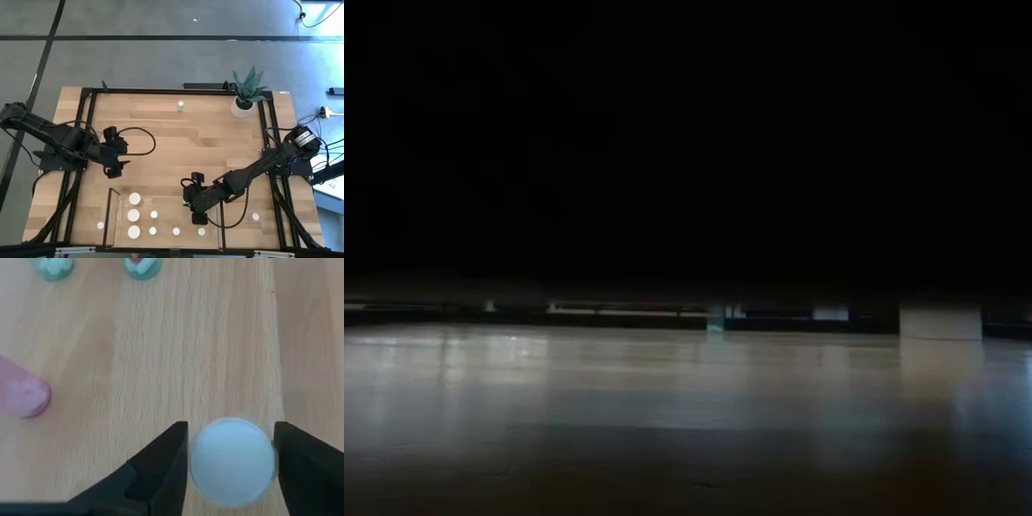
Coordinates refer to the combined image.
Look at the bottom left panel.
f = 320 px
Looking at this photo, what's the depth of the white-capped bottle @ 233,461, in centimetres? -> 10
